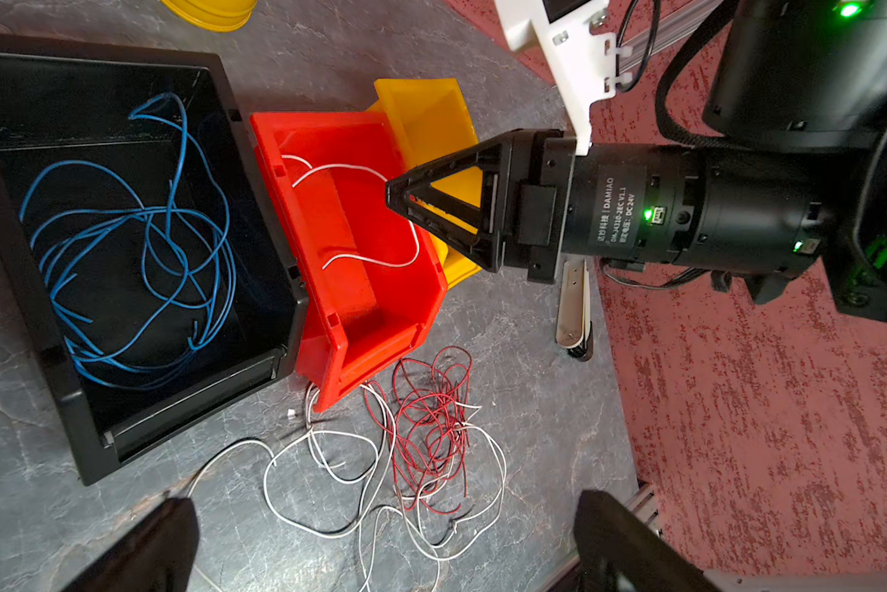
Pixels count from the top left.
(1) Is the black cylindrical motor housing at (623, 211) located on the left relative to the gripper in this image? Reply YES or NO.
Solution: NO.
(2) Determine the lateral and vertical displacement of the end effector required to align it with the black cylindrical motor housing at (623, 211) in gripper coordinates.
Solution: 11.5 centimeters right and 3.1 centimeters up.
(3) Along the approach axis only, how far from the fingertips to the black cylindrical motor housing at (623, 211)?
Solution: Approx. 12.7 centimeters.
